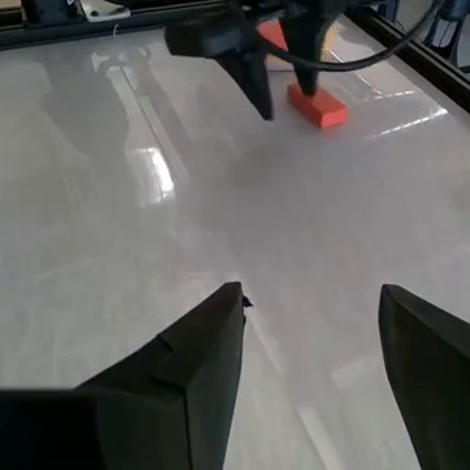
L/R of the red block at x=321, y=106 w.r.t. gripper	Right
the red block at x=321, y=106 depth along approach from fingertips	32.7 centimetres
